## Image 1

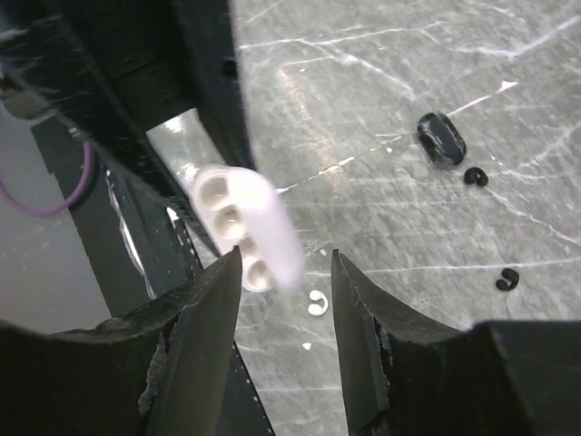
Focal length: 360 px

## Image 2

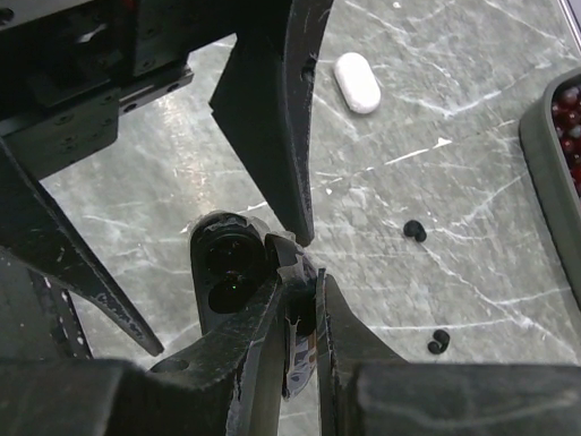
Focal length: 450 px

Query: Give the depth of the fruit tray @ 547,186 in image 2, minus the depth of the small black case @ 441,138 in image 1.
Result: 0.141 meters
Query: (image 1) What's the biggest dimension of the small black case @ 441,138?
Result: approx. 0.066 meters
